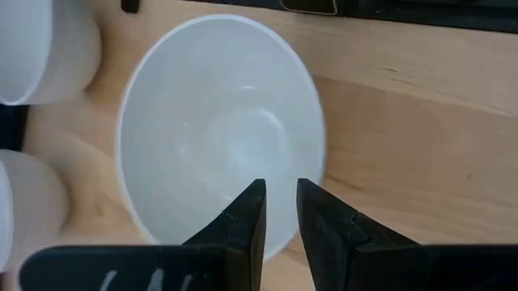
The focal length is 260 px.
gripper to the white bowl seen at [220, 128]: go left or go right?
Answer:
Left.
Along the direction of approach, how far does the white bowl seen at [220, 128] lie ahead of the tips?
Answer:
10.8 cm.
